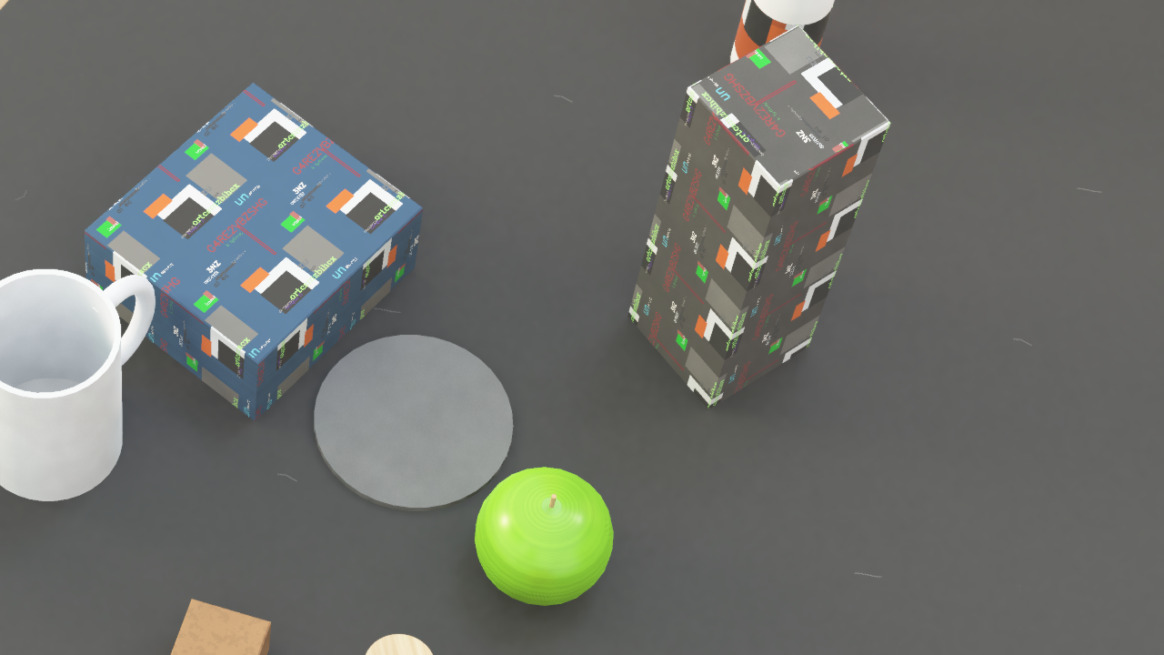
Find the depth of the coaster located at (413,423). [metres] Number only.
1.53
Say how far the box located at (755,214) is from the mug located at (60,355). [metres] Number only.
0.37
distance from pixel (285,156) to the coaster located at (413,423) (metres)? Number only.
0.16
Please give distance of pixel (230,333) from pixel (749,345). [metres] Number only.
0.27
